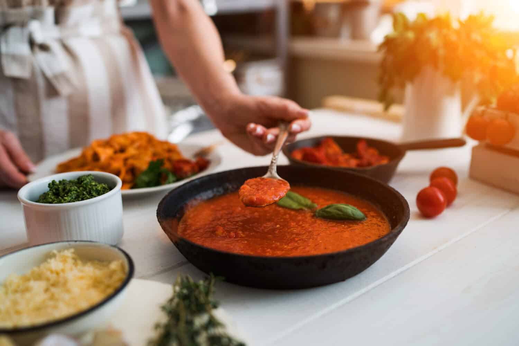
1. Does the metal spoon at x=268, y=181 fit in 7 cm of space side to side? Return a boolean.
True
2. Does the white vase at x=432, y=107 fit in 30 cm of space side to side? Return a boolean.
True
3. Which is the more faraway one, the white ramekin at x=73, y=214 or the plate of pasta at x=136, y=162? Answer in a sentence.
Seen from the camera, of the white ramekin at x=73, y=214 and the plate of pasta at x=136, y=162 the further one is the plate of pasta.
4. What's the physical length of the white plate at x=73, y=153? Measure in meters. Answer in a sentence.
At full length, the white plate at x=73, y=153 measures close to 0.261 m.
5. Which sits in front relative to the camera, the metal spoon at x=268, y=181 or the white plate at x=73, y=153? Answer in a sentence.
Of the metal spoon at x=268, y=181 and the white plate at x=73, y=153, nearest the camera position is the metal spoon.
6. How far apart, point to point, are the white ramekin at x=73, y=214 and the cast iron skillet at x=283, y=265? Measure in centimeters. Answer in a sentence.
From the white ramekin at x=73, y=214 to the cast iron skillet at x=283, y=265 it is 22.6 cm.
